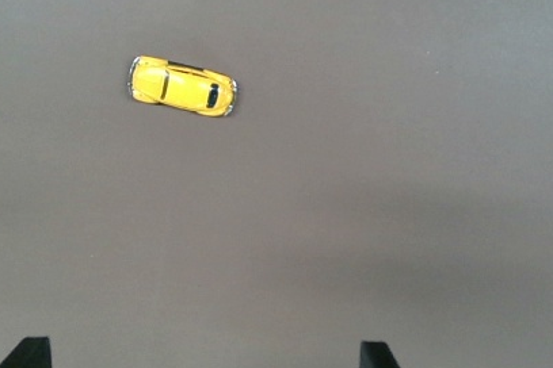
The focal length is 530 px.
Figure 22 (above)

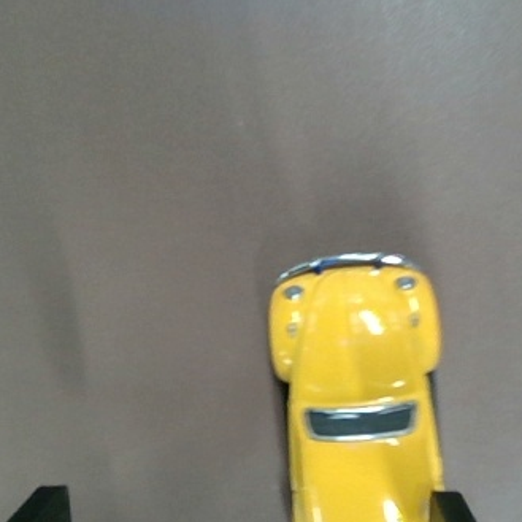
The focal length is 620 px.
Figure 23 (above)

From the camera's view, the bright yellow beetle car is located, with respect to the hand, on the right.
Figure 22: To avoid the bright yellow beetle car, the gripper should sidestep right.
